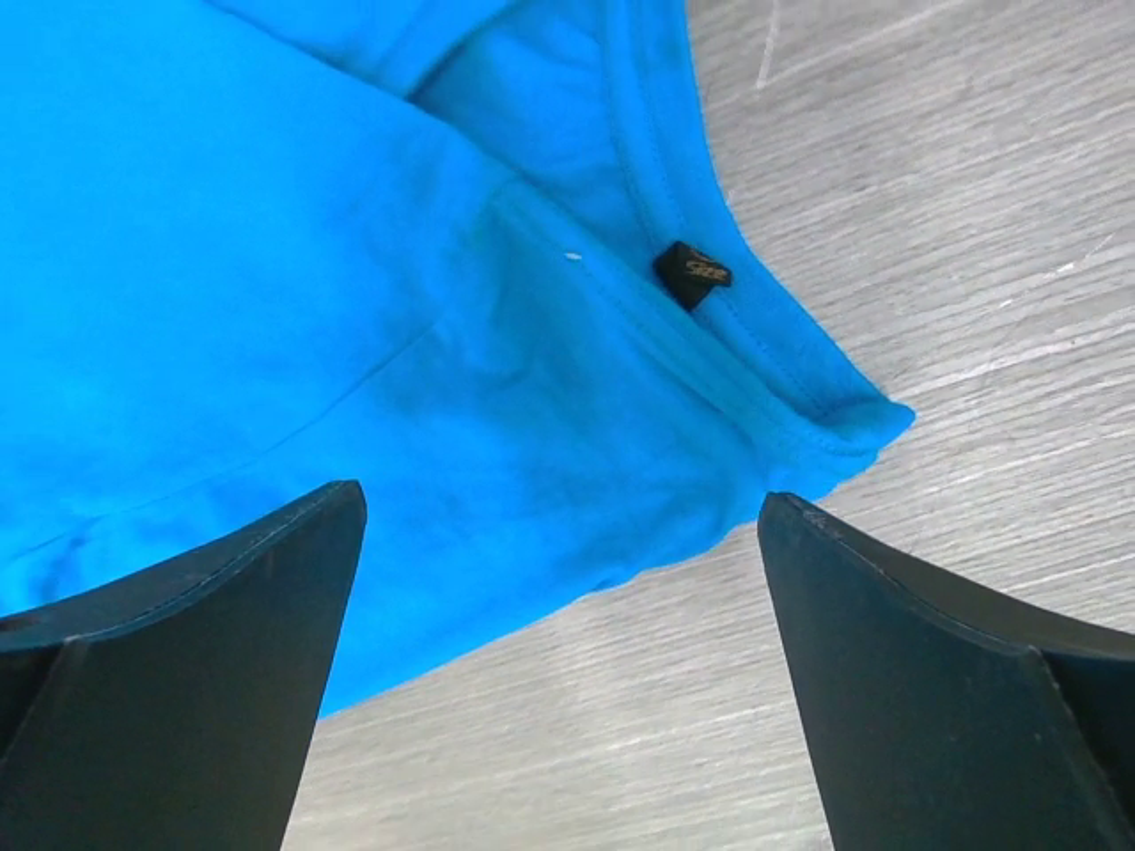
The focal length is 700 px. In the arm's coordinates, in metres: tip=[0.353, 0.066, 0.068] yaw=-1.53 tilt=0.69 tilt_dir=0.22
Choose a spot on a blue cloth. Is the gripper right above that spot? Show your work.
Blue cloth: at (325, 240)
Where the gripper would land: (585, 453)
Offset right in the picture ≈ -0.072 m
Offset up in the picture ≈ 0.059 m
Picture right, in the arm's axes = (cos(yaw), sin(yaw)) = (cos(-1.53), sin(-1.53)) = (0.041, -0.999)
Picture up, in the arm's axes = (-sin(yaw), cos(yaw)) = (0.999, 0.041)
Move = offset right × picture right + offset up × picture up = -0.072 × (0.041, -0.999) + 0.059 × (0.999, 0.041) = (0.056, 0.074) m
New position = tip + move = (0.353, 0.066) + (0.056, 0.074) = (0.409, 0.140) m
Length of the move = √(0.056² + 0.074²) = 0.093 m
Lined up (within 0.02 m)? 0.093 ≥ 0.02, so no
